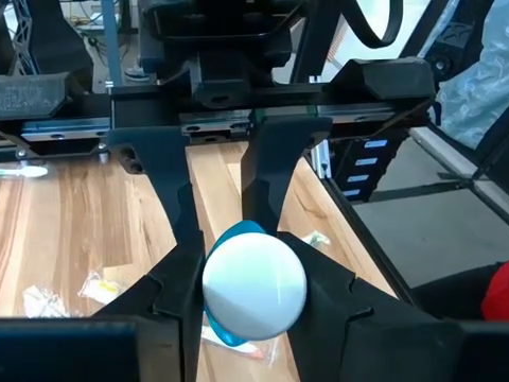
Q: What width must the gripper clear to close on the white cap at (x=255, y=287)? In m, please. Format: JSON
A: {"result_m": 0.022}
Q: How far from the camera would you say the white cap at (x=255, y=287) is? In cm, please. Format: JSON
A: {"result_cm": 7.1}
